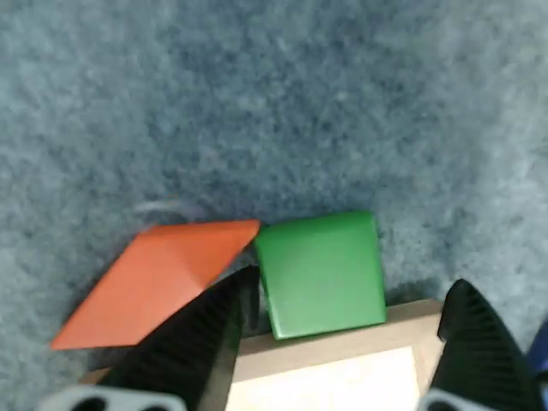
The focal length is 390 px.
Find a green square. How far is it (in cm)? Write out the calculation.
Position in the image: (320, 263)
Edges: (263, 284), (380, 265)
Size in pixels = sqrt((380 - 263)**2 + (284 - 265)**2) = 119 px
Actual size ~ 3.5 cm
Depth = focal length * actual size / size in pixels = 390 * 3.5 / 119 = 11.5 cm
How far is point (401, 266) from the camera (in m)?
0.12
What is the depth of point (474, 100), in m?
0.11
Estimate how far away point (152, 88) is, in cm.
10.4
